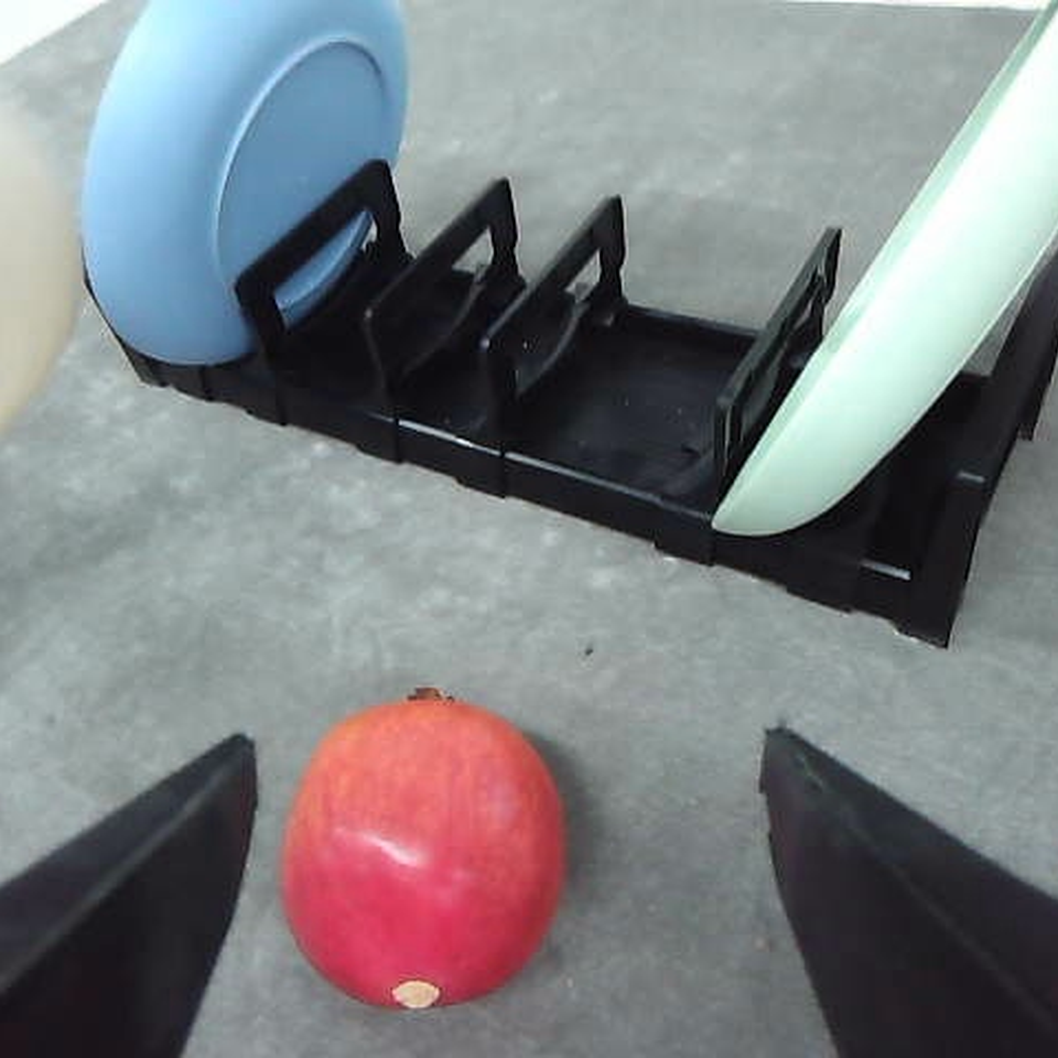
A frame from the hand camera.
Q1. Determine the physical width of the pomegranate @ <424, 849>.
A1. 7 cm

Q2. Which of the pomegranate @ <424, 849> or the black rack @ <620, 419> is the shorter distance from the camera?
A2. the pomegranate

